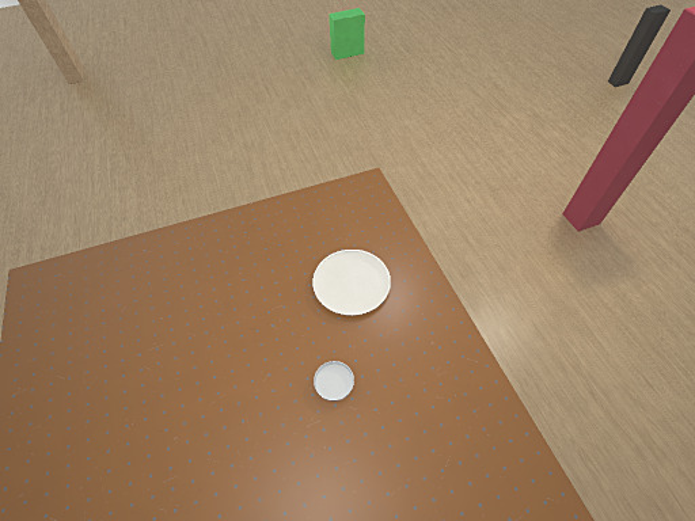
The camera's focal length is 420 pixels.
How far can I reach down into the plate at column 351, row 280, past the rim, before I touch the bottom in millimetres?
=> 11
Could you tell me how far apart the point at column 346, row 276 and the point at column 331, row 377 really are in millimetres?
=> 257
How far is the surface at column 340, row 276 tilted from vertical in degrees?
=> 90
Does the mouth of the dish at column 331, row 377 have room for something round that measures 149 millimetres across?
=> no
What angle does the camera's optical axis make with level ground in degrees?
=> 55
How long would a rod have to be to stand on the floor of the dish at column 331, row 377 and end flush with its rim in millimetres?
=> 12
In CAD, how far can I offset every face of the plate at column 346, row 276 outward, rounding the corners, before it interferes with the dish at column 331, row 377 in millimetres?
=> 113
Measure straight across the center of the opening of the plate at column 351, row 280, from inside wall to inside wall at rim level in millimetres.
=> 178
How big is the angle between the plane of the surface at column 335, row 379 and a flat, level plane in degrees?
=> 0
